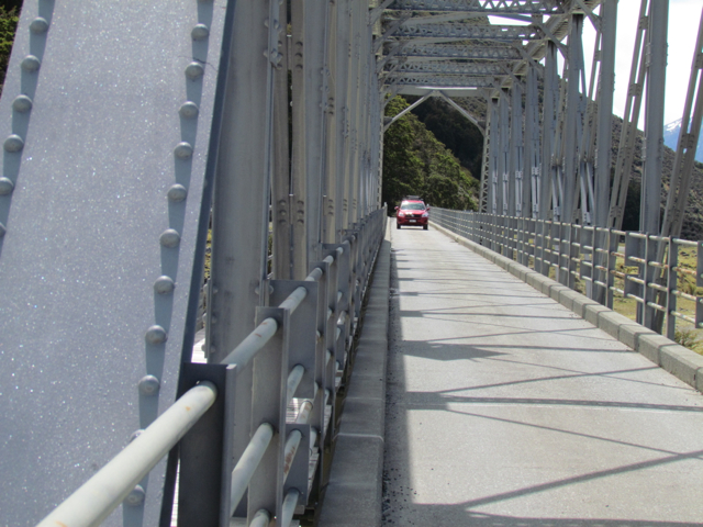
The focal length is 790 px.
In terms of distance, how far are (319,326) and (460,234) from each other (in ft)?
109

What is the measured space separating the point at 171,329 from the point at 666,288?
8436 mm

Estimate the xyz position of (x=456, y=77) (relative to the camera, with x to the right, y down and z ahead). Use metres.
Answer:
(5.44, -9.66, 41.16)

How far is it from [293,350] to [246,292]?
1.07 feet

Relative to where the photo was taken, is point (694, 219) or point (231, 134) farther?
point (694, 219)

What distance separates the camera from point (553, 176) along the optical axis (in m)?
22.8

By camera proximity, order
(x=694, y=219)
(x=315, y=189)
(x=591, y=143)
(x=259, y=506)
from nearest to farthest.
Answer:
(x=259, y=506), (x=315, y=189), (x=591, y=143), (x=694, y=219)

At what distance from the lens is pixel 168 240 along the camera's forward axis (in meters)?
1.98

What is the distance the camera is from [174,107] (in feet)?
6.93

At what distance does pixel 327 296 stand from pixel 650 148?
9780 millimetres

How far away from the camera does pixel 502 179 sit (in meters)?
40.0

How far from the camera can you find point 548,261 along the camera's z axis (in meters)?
16.8

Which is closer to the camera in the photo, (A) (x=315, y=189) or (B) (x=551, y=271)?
(A) (x=315, y=189)

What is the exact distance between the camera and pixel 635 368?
841cm

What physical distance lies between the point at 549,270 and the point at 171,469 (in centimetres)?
1680

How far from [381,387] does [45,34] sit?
4.74 m

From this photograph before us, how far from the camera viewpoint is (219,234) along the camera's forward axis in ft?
11.0

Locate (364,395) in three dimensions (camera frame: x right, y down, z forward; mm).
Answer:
(99, 1034, 6191)

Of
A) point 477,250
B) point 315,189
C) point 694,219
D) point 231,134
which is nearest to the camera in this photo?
point 231,134

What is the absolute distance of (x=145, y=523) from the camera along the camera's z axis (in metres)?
1.80

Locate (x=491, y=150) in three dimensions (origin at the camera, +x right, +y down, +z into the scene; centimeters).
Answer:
(807, -649, 4569)

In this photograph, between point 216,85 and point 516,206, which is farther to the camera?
point 516,206

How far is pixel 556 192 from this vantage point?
74.5 feet
